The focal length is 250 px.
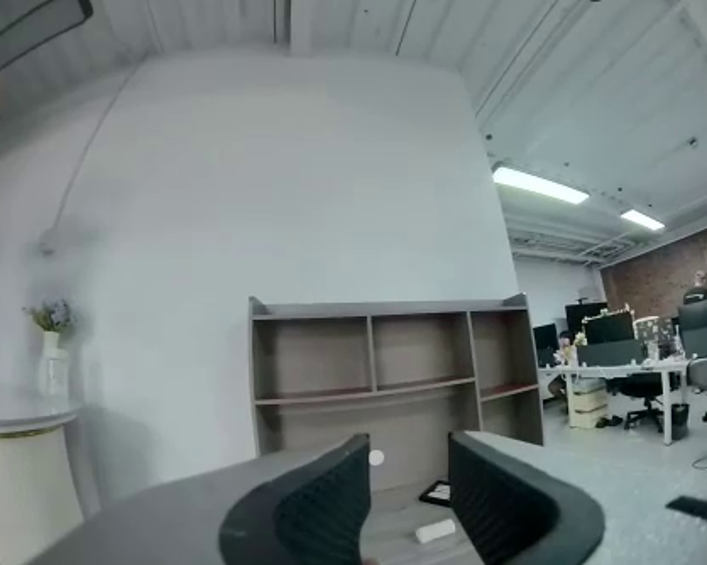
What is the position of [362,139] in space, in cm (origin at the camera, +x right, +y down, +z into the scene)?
(2.2, -61.2, 104.4)

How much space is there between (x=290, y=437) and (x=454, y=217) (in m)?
0.990

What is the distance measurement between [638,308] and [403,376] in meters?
5.948

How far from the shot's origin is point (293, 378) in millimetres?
750

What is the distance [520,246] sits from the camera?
3.712 metres

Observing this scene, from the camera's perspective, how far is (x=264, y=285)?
819mm

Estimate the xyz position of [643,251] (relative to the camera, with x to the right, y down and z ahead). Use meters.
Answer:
(5.600, -0.834, 3.079)

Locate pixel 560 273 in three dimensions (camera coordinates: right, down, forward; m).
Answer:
(3.962, -0.278, 3.945)

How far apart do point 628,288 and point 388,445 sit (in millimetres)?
6118

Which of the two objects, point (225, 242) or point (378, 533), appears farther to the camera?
point (225, 242)

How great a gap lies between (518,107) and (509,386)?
2.114 metres

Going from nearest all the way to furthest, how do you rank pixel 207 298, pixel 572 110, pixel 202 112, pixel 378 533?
pixel 378 533, pixel 207 298, pixel 202 112, pixel 572 110

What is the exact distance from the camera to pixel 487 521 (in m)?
0.055

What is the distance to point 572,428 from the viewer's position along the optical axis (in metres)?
2.046

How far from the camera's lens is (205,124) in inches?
39.36

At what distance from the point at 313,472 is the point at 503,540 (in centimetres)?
6.3

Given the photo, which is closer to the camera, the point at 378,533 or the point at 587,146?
the point at 378,533

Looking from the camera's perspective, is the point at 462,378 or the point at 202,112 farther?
the point at 202,112

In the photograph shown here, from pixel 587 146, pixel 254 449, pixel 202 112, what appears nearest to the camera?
pixel 254 449

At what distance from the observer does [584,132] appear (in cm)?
161.8

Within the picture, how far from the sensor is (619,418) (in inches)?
68.36

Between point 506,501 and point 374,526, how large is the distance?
679mm

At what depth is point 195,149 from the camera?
95.4cm
